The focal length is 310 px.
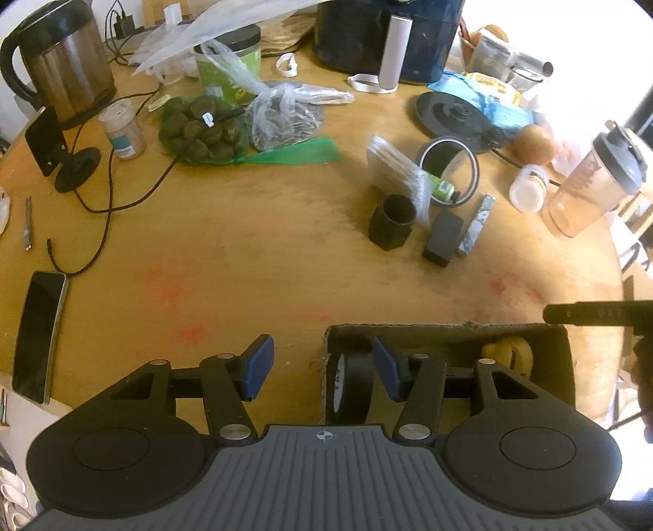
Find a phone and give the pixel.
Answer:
[39,335]

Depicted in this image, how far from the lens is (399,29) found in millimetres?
325

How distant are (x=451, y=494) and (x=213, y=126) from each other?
0.389m

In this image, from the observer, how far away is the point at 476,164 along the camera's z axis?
322 mm

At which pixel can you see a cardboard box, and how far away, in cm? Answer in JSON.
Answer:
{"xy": [449, 333], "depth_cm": 22.2}

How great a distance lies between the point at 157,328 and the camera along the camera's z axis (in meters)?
0.262

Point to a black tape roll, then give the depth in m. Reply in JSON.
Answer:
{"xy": [351, 384], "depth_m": 0.188}

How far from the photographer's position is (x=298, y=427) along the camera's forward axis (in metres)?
0.063

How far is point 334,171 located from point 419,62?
29.5cm

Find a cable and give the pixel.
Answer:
(110, 210)

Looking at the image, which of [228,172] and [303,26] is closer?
[228,172]

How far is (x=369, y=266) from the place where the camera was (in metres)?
0.311

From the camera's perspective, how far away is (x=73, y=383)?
0.734 feet

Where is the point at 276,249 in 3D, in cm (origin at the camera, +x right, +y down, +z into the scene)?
(-4.8, -2.5, 30.9)

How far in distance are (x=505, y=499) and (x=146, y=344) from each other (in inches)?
11.86

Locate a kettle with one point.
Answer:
(61, 61)

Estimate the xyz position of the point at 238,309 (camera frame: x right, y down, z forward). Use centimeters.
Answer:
(-8.1, 3.4, 28.0)

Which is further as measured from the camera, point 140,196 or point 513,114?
point 513,114

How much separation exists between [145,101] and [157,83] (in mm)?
73

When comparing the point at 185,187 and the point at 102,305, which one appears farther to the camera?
the point at 185,187

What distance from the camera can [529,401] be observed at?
0.205 ft

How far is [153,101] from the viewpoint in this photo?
1.314 ft
